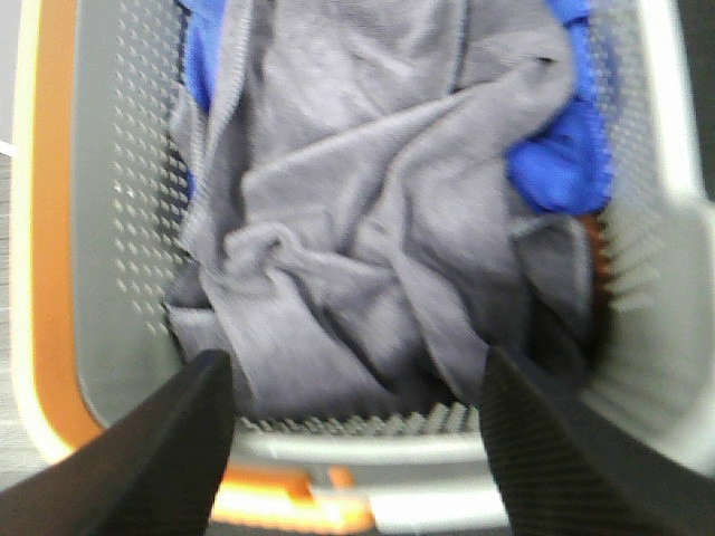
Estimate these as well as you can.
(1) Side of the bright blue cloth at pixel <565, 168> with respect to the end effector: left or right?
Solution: right
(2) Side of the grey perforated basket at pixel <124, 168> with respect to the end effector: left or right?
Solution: left
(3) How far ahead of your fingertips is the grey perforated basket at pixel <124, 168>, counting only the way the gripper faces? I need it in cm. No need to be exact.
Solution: 18 centimetres
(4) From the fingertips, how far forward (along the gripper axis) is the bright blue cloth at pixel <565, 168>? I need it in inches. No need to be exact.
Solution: 7 inches
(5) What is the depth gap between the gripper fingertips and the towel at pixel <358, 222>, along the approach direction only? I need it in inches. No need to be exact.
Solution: 7 inches
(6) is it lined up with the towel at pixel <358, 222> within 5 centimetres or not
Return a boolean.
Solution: true
